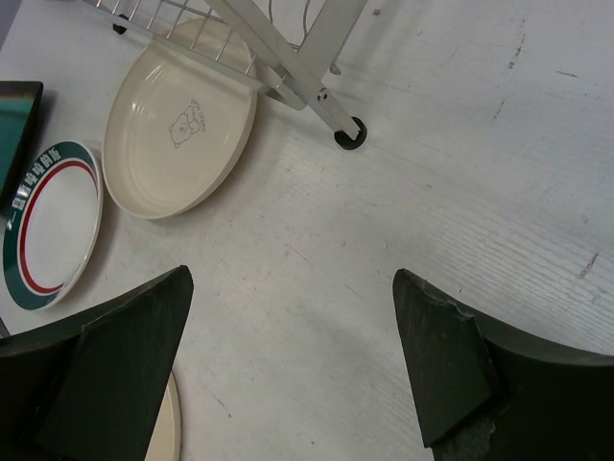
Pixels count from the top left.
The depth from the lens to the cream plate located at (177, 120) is 14.8 inches.
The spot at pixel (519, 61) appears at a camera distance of 9.1 inches.
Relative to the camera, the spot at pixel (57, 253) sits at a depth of 17.7 inches.
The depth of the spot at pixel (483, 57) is 9.6 inches.
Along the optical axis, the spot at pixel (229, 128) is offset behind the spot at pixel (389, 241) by 3.5 inches.
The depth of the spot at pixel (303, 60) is 8.6 inches.
